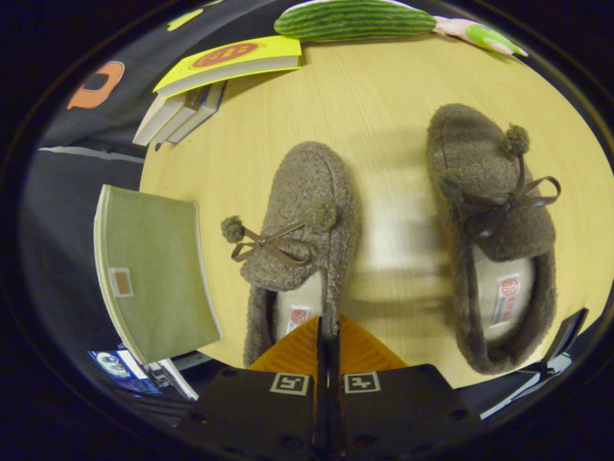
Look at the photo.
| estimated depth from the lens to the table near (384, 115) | 18.6 cm |
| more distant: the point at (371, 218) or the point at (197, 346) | the point at (197, 346) |
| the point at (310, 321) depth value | 12.8 cm |
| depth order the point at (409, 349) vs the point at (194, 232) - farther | the point at (194, 232) |
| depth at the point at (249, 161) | 27.2 cm |
